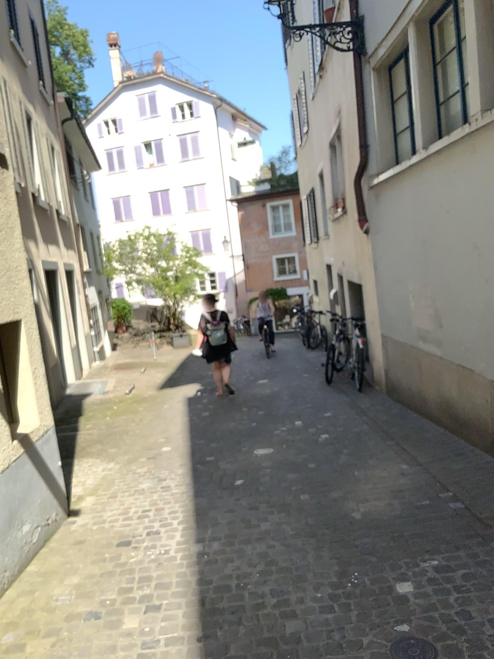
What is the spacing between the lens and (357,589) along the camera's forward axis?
8.92ft

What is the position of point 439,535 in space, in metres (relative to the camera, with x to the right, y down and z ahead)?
(1.10, 1.20, 3.18)

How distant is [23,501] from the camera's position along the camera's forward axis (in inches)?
135

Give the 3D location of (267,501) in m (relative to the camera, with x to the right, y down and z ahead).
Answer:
(0.14, 1.25, 3.97)

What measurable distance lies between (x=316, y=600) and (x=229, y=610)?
425 mm

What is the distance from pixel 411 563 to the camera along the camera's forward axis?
2896 millimetres

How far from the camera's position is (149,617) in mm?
2674

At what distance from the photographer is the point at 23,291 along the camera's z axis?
151 inches

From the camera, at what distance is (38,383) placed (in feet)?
13.5

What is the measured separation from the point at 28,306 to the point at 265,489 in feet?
7.25

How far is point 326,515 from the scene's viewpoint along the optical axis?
3631mm

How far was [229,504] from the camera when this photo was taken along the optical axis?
4004 millimetres

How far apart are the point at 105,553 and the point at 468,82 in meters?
4.12

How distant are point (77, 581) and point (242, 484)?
162 centimetres

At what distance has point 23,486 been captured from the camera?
348 cm

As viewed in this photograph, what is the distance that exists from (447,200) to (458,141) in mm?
464

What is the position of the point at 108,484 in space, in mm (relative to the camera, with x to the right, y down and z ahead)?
(-1205, 1346, 4762)
